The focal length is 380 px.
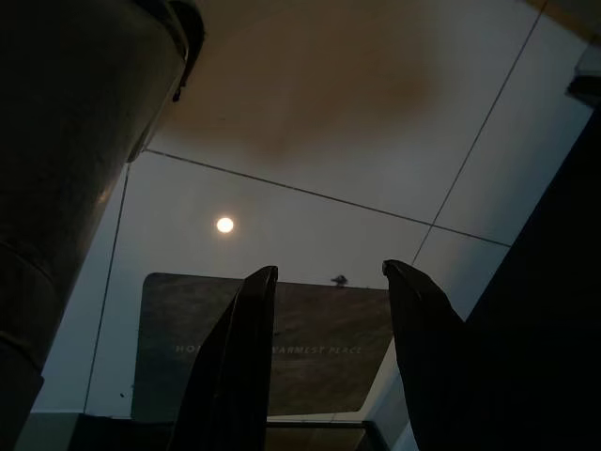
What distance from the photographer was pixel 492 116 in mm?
698

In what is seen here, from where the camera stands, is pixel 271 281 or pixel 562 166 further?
pixel 562 166

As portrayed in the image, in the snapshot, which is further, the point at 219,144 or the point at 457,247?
the point at 457,247

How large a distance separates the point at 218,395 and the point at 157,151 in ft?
1.823

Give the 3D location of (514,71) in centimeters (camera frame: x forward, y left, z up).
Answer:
(67.2, -38.1, 25.7)

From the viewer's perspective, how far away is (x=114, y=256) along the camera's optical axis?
62.4 cm

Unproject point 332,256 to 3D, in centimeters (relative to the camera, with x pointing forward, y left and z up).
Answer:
(72.9, -6.4, -7.4)

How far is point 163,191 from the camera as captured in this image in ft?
1.961

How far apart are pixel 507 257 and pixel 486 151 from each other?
0.271m

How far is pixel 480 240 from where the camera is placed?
0.820 m

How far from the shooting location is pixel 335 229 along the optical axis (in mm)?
707

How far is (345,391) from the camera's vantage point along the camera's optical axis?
894 millimetres

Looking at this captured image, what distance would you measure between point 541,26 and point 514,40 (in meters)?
0.059

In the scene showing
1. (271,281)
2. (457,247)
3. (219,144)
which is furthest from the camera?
(457,247)

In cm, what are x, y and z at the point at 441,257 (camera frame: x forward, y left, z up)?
(80.7, -30.3, -8.6)

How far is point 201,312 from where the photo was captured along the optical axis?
0.709 m

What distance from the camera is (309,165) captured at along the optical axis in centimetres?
64.3

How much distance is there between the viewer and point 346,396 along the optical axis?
2.960ft

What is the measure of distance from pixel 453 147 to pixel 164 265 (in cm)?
55.9

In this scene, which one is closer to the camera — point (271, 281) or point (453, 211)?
point (271, 281)

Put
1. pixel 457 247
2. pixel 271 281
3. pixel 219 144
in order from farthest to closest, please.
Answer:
1. pixel 457 247
2. pixel 219 144
3. pixel 271 281

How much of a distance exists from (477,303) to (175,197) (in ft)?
2.341

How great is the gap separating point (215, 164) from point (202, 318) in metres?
0.299
